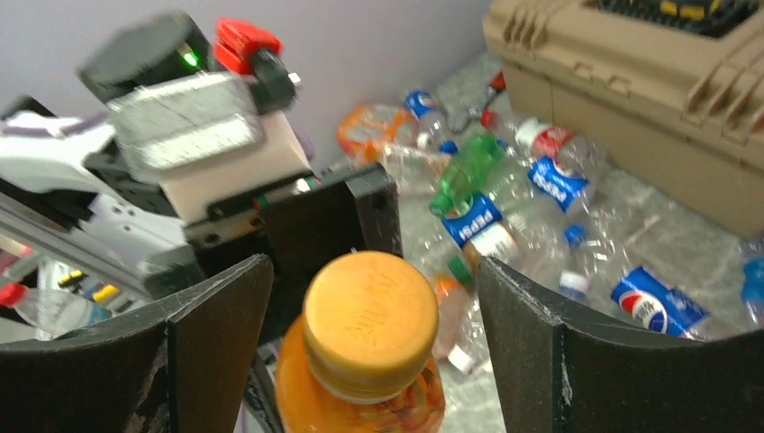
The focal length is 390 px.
1. To stack the small orange juice bottle at [359, 385] on top of the green bottle at [481, 152], which way across the picture must the small orange juice bottle at [359, 385] be moved, left or right? Answer in JSON.
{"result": "right"}
2. After trading the spots of the green bottle at [481, 152] and the small orange juice bottle at [359, 385], which way would the small orange juice bottle at [359, 385] have moved in the picture, left or right? Answer in JSON.
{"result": "right"}
3. Suppose the picture is drawn on a screen starting at its bottom row. Which shows up first, the small orange juice bottle at [359, 385] or the green bottle at [481, 152]? Answer in JSON.
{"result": "the small orange juice bottle"}
4. If a lamp at the camera lit two equally pale objects, which would get less light, the green bottle at [481, 152] or the small orange juice bottle at [359, 385]? Answer in JSON.
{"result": "the green bottle"}
